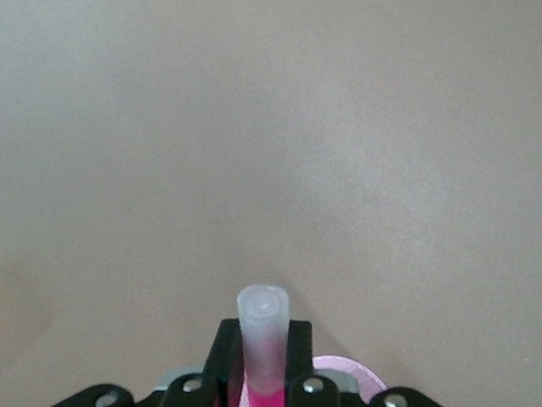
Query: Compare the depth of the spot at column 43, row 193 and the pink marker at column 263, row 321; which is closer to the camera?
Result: pink marker at column 263, row 321
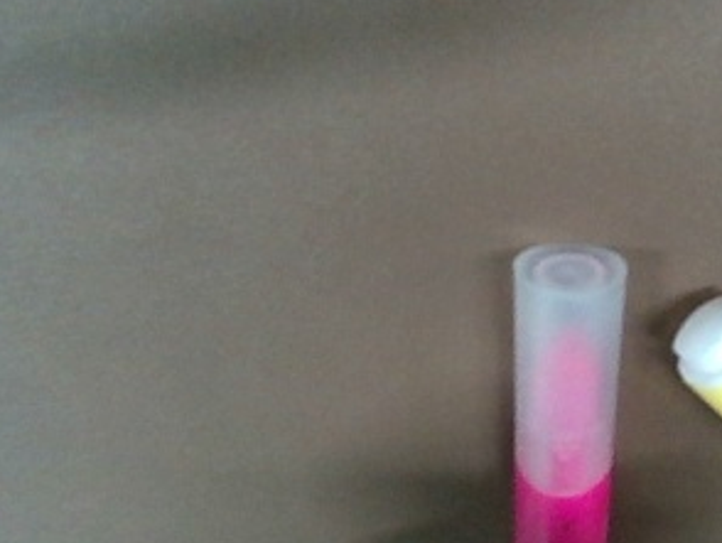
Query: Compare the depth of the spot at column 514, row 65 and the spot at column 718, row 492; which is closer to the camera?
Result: spot at column 514, row 65
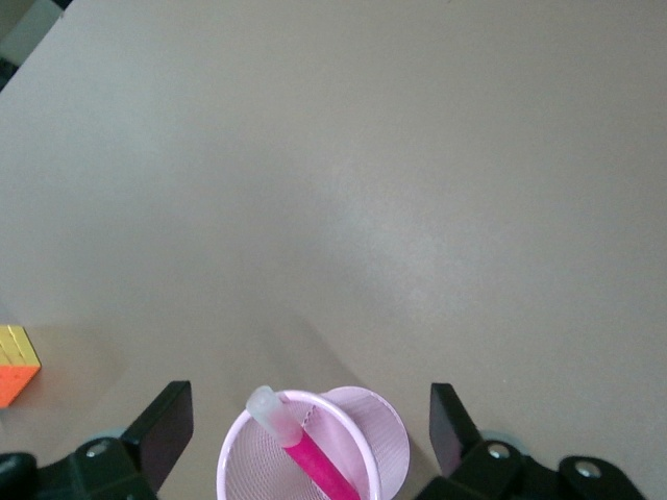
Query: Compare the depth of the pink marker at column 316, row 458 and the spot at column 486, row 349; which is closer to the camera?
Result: pink marker at column 316, row 458
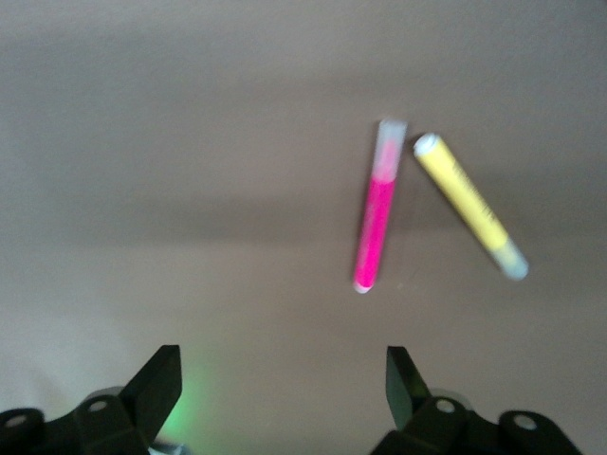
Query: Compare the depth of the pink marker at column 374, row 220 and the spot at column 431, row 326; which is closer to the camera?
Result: pink marker at column 374, row 220
